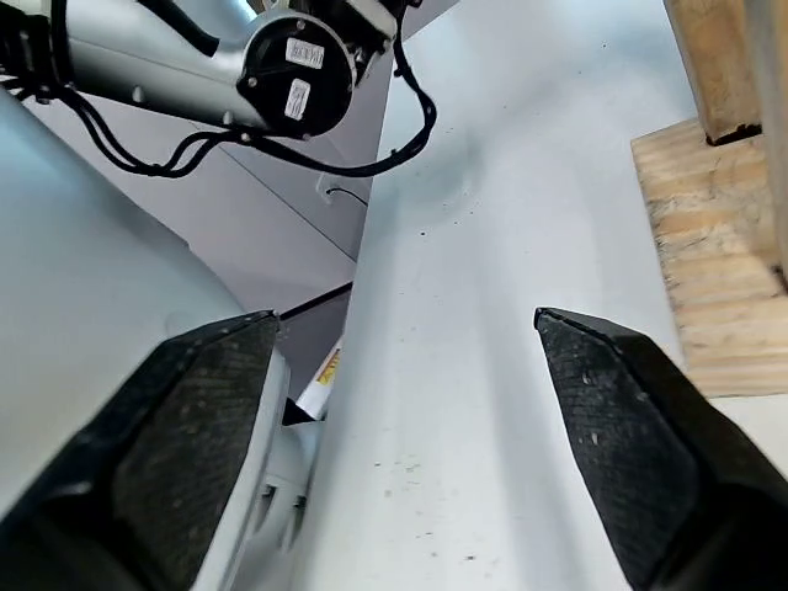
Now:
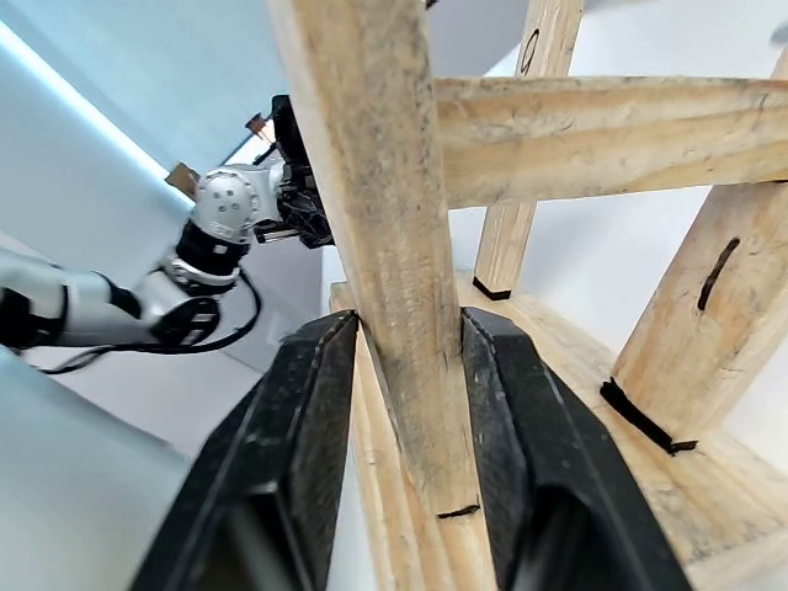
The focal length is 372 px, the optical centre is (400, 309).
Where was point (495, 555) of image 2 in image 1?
on the gripper
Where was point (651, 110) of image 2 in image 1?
out of view
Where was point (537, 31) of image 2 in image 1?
out of view
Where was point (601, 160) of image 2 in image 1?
out of view
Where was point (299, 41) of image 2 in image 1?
moved
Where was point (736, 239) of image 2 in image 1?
out of view
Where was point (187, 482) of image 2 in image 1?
on the gripper
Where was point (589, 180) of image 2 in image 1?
out of view
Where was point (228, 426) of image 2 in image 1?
on the gripper
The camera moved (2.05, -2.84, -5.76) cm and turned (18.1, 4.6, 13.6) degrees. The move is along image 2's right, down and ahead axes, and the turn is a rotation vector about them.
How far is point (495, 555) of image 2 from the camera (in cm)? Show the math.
Same point in image 1: it moves with the camera, so can't triangulate
Depth by eye ≈ 6.7 cm
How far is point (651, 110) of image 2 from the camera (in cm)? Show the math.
Same point in image 1: out of view, so can't triangulate
Depth by eye ≈ 9.5 cm
